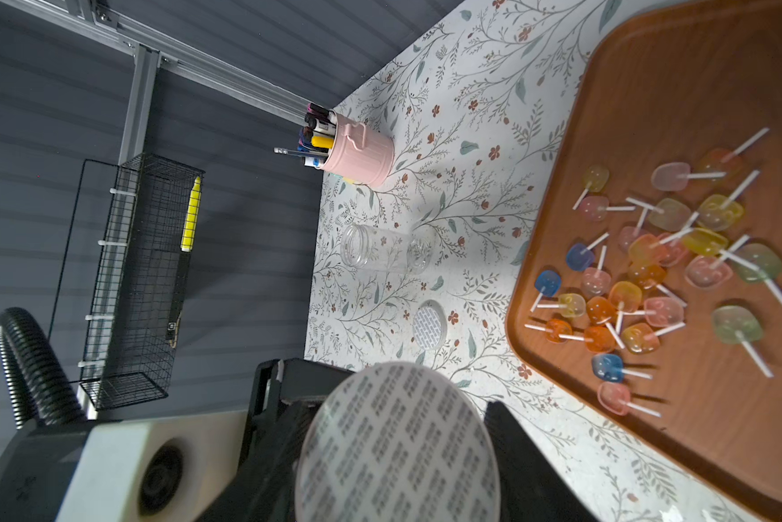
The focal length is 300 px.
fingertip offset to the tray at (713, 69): 23 cm right, 10 cm up, 19 cm forward
